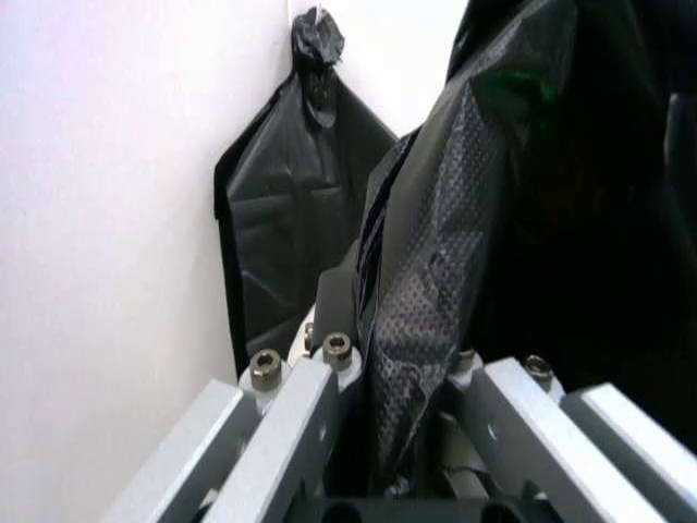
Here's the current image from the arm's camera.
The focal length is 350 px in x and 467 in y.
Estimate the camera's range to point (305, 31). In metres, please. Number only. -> 0.457
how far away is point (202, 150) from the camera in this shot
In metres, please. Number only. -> 0.408
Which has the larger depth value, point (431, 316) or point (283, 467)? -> point (431, 316)
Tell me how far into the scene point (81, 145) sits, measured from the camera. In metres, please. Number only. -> 0.338
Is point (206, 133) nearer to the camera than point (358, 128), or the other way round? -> point (206, 133)
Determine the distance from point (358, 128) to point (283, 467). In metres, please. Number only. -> 0.480
